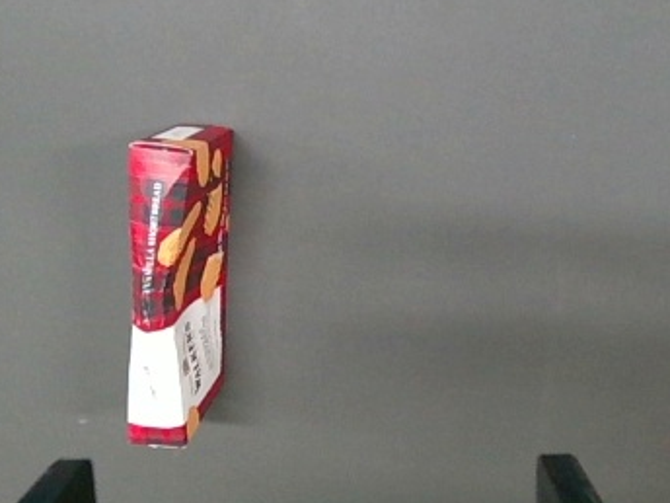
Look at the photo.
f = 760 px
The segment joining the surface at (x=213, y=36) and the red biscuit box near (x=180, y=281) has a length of seventeen centimetres.
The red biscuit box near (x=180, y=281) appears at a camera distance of fifty-one centimetres.
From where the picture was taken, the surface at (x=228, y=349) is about sixty-one centimetres away.
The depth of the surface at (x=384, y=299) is fifty-six centimetres.
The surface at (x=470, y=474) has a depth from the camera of sixty centimetres.
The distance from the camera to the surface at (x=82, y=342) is fifty-eight centimetres.
